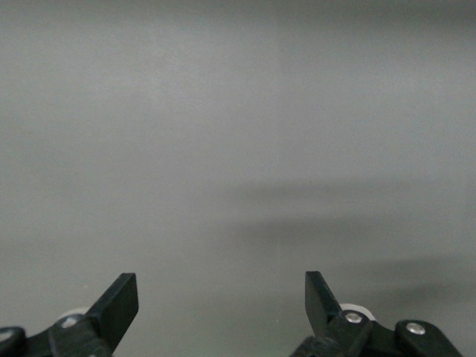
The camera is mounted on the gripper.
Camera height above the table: 20.5 inches
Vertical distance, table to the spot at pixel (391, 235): 0.0 inches
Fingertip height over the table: 14.7 inches
